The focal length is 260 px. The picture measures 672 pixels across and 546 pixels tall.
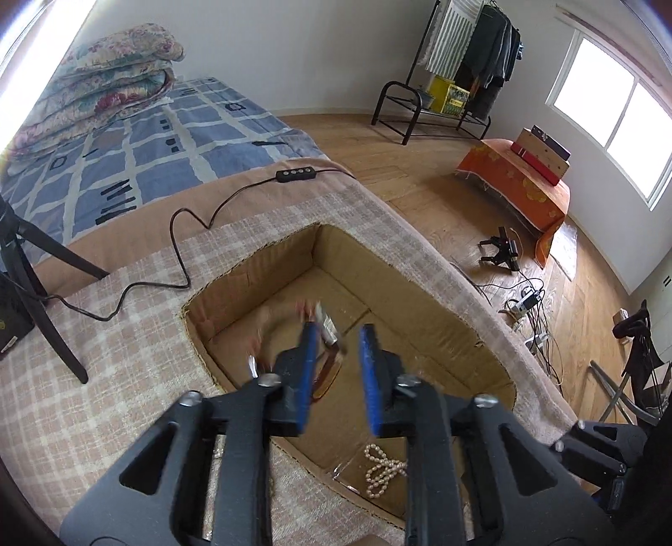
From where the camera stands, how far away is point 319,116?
5.025ft

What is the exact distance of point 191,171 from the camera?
0.390 m

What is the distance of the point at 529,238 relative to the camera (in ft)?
3.971

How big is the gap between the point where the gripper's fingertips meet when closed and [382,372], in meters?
0.050

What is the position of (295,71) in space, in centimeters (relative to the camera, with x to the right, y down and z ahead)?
(-24.7, -114.8, 120.6)

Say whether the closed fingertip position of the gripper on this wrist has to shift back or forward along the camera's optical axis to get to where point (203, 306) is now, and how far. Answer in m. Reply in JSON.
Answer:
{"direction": "forward", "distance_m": 0.053}

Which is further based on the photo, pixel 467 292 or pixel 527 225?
pixel 527 225

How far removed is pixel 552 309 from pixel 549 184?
829 millimetres

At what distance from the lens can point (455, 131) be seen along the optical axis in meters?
2.219

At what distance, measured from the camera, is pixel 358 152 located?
4.171 feet

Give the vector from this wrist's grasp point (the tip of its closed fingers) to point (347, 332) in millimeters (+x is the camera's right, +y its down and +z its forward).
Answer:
(10, 32, 118)

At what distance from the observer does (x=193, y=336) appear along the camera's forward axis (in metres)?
0.159

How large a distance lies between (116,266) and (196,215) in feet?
0.421

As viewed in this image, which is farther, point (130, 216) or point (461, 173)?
point (461, 173)

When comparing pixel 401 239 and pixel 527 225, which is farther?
pixel 527 225

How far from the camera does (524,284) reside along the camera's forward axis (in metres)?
0.917

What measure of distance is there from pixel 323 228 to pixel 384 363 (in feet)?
0.611

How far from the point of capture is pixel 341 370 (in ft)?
0.729

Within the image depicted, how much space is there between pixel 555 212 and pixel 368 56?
154.5 centimetres

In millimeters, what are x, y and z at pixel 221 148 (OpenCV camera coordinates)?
(-237, -239, 455)

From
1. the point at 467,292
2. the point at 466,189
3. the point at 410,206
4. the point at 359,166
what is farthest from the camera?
the point at 466,189

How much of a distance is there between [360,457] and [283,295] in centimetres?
17.2

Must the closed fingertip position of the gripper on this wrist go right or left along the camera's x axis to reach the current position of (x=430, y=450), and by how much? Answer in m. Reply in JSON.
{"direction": "right", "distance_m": 0.022}

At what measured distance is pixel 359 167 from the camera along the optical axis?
1.154 meters

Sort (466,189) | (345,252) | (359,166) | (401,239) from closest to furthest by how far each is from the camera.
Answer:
(345,252) → (401,239) → (359,166) → (466,189)

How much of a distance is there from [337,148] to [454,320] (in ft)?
4.016

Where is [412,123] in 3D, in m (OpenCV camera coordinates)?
(0.477, -0.895, 1.413)
